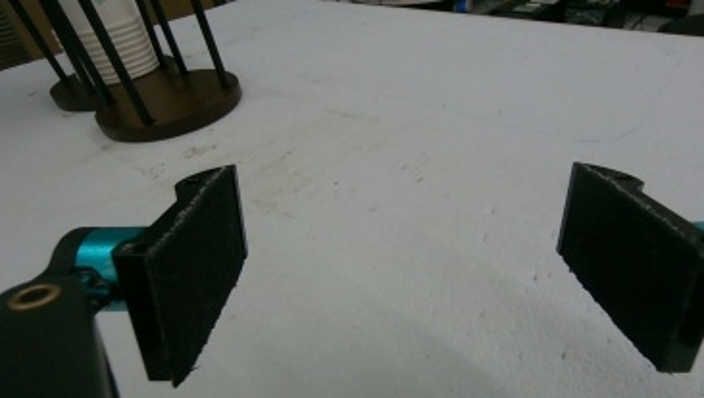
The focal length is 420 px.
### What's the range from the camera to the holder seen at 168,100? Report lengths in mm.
Approx. 322 mm

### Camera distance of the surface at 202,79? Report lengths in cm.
Approx. 35.2 cm

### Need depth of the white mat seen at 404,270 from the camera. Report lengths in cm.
Approx. 17.0 cm

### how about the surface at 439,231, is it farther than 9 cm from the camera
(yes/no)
Yes

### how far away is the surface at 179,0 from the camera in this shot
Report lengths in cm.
Approx. 162.5 cm

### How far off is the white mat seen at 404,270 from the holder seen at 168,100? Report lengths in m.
Approx. 0.244 m

